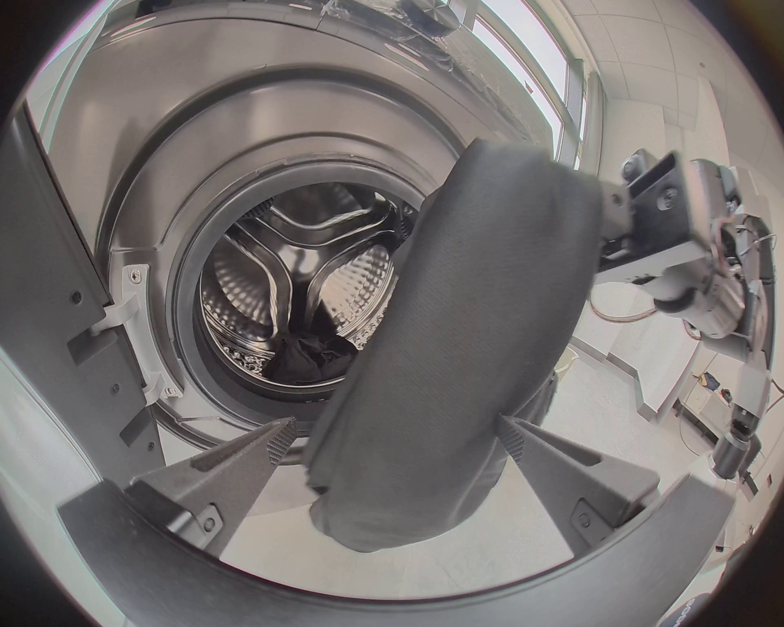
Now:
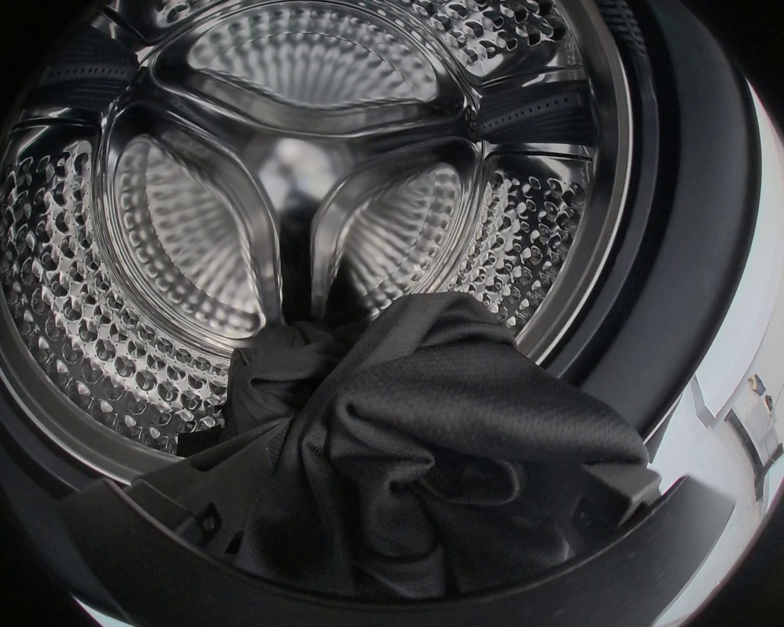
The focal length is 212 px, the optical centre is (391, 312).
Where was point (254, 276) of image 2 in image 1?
[276, 307]
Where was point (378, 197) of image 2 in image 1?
[342, 266]
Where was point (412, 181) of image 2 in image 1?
[361, 255]
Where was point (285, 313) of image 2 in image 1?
[289, 327]
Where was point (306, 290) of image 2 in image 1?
[304, 315]
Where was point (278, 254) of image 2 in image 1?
[292, 297]
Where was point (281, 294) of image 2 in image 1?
[291, 316]
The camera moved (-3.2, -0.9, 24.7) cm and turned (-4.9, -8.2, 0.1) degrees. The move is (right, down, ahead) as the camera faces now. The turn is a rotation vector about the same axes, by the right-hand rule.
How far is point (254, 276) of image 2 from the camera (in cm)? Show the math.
In image 1: (276, 307)
Lens distortion: too large to triangulate
Depth ≈ 21.3 cm
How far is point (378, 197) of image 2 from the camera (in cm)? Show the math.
In image 1: (342, 266)
Lens distortion: too large to triangulate
Depth ≈ 22.5 cm
